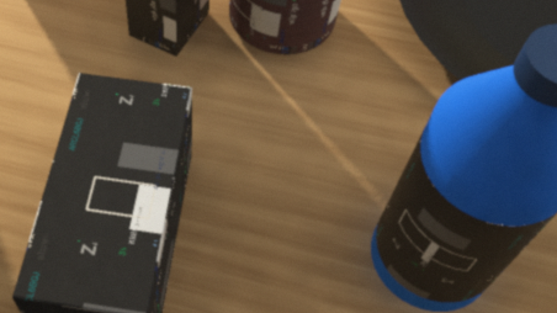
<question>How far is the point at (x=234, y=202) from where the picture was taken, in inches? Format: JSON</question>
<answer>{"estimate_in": 17.9}</answer>
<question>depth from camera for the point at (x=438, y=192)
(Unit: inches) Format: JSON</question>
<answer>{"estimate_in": 13.6}</answer>
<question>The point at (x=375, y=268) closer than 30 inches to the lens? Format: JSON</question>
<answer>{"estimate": true}</answer>
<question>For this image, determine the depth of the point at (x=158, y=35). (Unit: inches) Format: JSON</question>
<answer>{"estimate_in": 19.5}</answer>
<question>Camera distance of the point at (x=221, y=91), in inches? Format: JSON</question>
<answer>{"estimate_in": 19.5}</answer>
